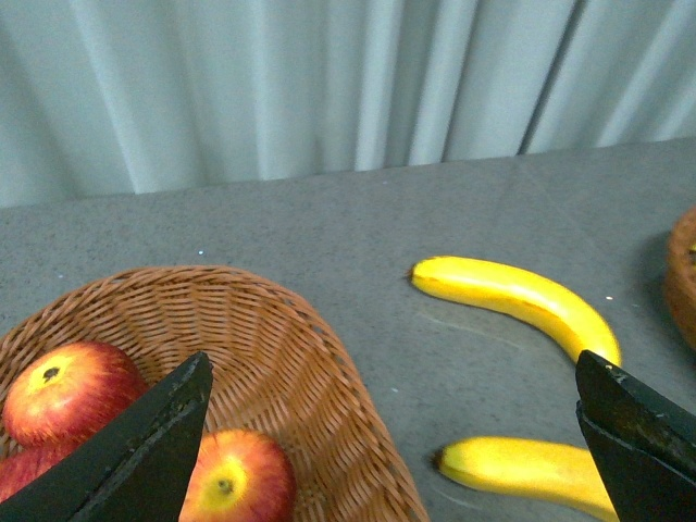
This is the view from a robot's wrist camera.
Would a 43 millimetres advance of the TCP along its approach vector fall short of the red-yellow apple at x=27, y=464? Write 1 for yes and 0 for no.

1

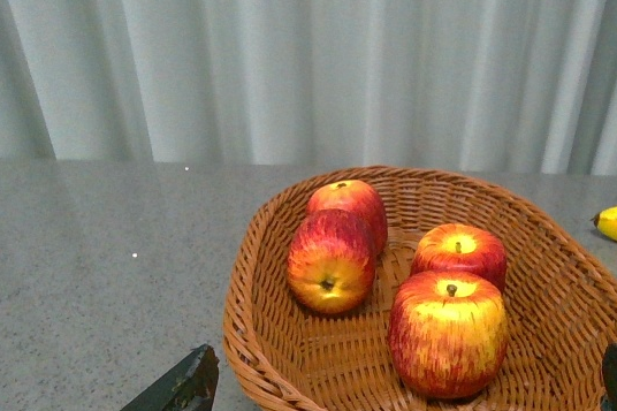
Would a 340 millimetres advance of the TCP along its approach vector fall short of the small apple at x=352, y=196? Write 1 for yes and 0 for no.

0

